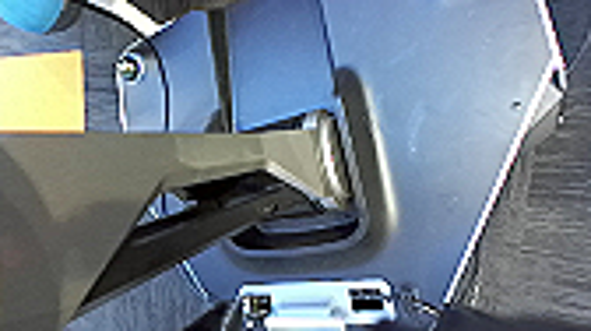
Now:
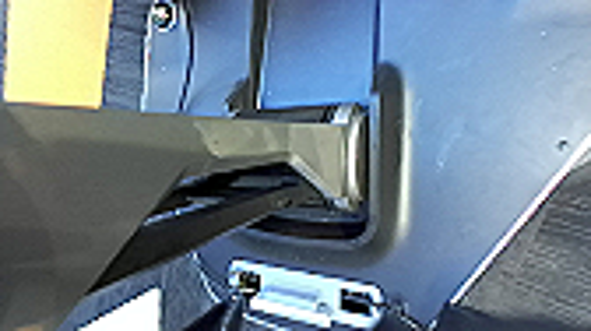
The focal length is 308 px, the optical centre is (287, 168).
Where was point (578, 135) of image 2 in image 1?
[527, 93]
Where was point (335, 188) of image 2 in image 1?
[318, 188]
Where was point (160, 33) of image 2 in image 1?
[130, 86]
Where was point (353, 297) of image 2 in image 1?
[364, 295]
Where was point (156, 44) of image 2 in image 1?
[129, 96]
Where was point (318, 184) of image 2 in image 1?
[300, 187]
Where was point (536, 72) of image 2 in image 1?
[475, 47]
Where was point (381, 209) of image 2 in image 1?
[368, 201]
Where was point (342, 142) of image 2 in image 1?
[315, 144]
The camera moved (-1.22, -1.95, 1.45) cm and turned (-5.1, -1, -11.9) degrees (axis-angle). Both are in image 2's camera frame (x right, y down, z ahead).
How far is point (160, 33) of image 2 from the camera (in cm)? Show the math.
Same point in image 1: (130, 86)
Lens distortion: small
Without the rotation = (130, 86) rotated by (5.1, 1, 11.9) degrees = (155, 26)
Disparity in y = 26 - 33 = -7 px, too small to triangulate
Depth by eye ≈ 54.9 cm
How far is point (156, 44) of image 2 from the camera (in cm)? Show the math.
Same point in image 1: (129, 96)
Lens distortion: small
Without the rotation = (129, 96) rotated by (5.1, 1, 11.9) degrees = (153, 36)
Disparity in y = 36 - 44 = -8 px, too small to triangulate
Depth by eye ≈ 55.4 cm
